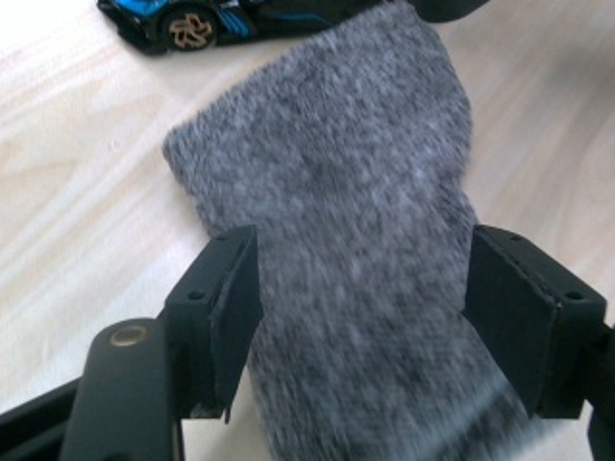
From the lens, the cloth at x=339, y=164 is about 145mm away.
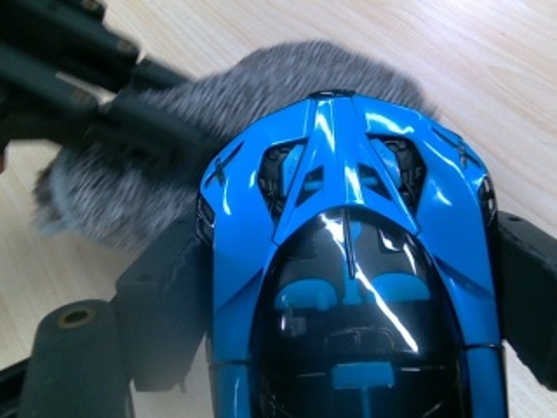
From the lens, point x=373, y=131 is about 75mm away.
